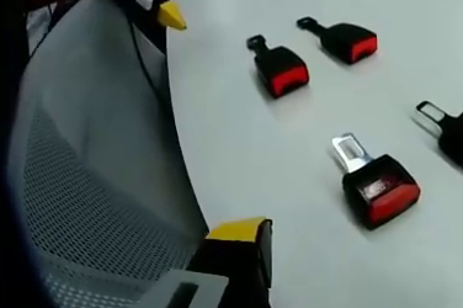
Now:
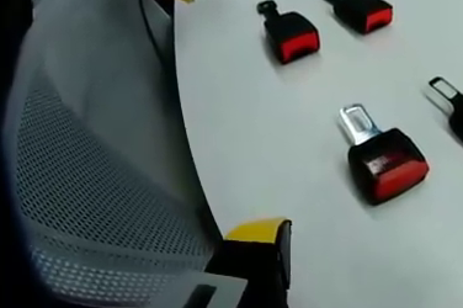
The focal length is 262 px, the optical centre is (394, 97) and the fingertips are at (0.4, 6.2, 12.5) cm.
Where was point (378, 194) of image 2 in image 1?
[373, 218]
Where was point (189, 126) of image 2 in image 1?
[187, 161]
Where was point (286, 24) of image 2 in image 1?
[275, 58]
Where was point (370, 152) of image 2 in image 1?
[363, 179]
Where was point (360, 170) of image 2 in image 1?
[354, 197]
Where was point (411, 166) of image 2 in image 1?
[403, 190]
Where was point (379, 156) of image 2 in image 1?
[372, 182]
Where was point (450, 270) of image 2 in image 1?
[450, 285]
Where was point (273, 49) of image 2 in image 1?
[265, 84]
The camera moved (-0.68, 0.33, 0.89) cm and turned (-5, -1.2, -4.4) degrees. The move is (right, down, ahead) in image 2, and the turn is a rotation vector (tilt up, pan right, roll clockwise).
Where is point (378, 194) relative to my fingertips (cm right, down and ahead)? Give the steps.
Same point in image 1: (373, 218)
Lens distortion: too large to triangulate
Depth by eye ≈ 18.0 cm
Right of the camera ≈ -1.2 cm
Down from the camera ≈ 7.0 cm
From the fingertips = (right, down, depth) - fingertips = (-1.2, 7.0, 18.0) - (0.4, 6.2, 12.5) = (-1.6, 0.8, 5.5) cm
Between the fingers? no
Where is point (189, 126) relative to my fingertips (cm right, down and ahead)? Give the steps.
Same point in image 1: (187, 161)
Lens distortion: too large to triangulate
Depth by eye ≈ 20.1 cm
Right of the camera ≈ -20.6 cm
Down from the camera ≈ 2.9 cm
From the fingertips = (right, down, depth) - fingertips = (-20.6, 2.9, 20.1) - (0.4, 6.2, 12.5) = (-21.0, -3.3, 7.6) cm
Between the fingers? no
